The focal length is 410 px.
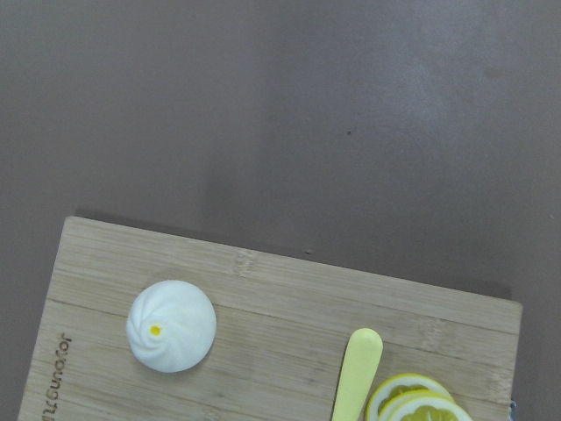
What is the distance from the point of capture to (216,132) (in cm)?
31.4

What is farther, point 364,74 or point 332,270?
point 364,74

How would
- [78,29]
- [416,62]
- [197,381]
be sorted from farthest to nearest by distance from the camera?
[78,29]
[416,62]
[197,381]

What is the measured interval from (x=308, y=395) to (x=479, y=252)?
0.151 metres

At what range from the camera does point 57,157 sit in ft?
1.073

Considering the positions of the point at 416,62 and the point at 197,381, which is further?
the point at 416,62

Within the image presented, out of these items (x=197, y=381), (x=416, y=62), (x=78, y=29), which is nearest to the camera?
(x=197, y=381)

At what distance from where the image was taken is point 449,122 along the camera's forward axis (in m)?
0.293

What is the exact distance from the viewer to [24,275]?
316 mm

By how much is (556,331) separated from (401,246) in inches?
4.42

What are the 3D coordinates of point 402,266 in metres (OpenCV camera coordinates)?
(0.086, 0.039, 0.284)

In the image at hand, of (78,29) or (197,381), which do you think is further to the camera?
(78,29)

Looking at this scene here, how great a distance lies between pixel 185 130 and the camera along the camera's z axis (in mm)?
317

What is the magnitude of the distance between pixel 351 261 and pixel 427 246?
54 mm

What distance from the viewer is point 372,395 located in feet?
0.839

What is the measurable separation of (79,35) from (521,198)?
1.205 ft

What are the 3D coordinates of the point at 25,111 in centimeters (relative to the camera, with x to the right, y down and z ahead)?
(-21.1, -8.2, 33.7)

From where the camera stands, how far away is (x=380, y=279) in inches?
10.58

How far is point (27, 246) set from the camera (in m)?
0.319

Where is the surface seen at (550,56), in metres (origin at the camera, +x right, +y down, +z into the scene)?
(0.195, -0.110, 0.290)

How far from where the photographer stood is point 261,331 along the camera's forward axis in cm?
27.1

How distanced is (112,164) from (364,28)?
22.2 cm

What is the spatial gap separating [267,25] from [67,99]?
0.174 meters
